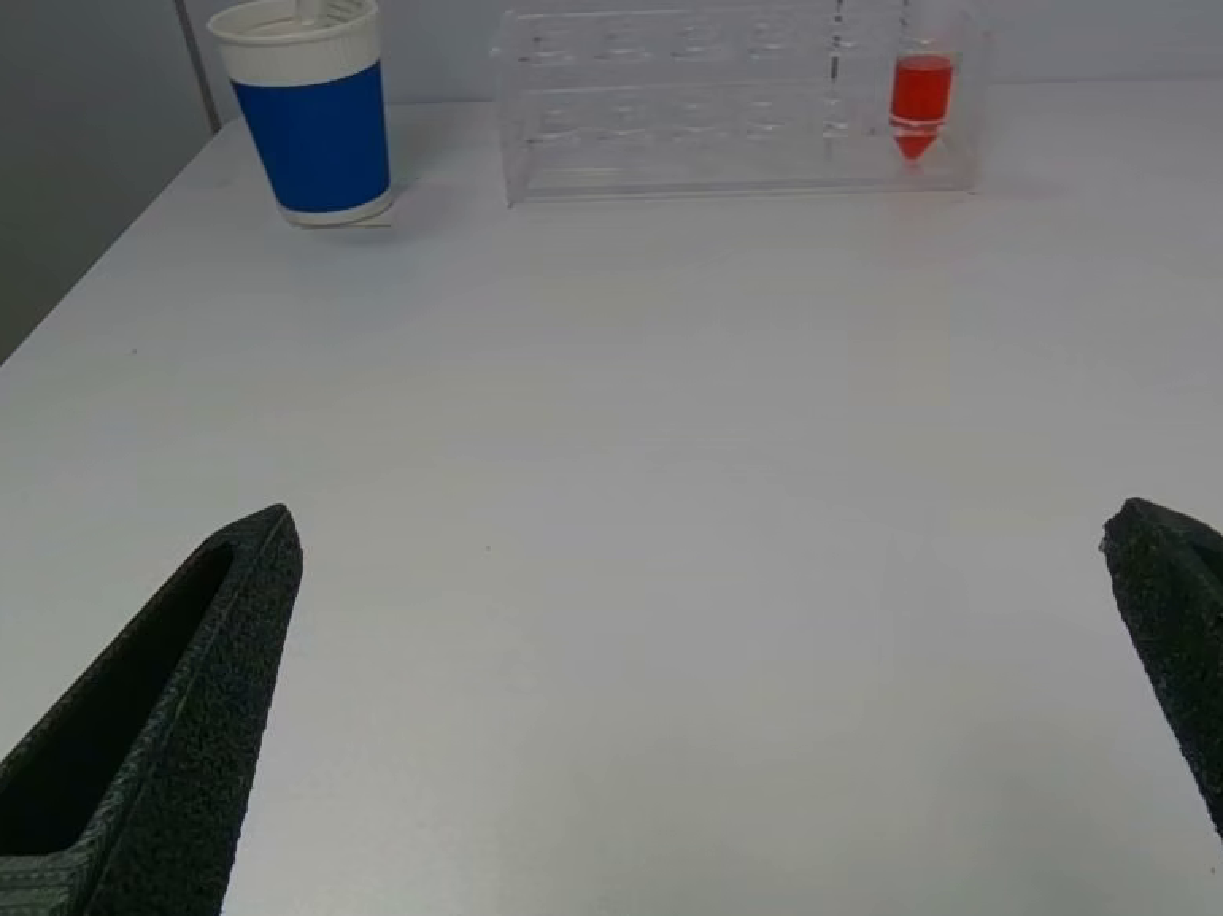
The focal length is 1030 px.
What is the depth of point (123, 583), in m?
0.319
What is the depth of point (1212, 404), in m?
0.359
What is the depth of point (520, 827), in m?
0.245
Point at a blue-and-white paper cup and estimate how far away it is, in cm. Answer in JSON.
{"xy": [302, 53], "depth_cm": 46.1}
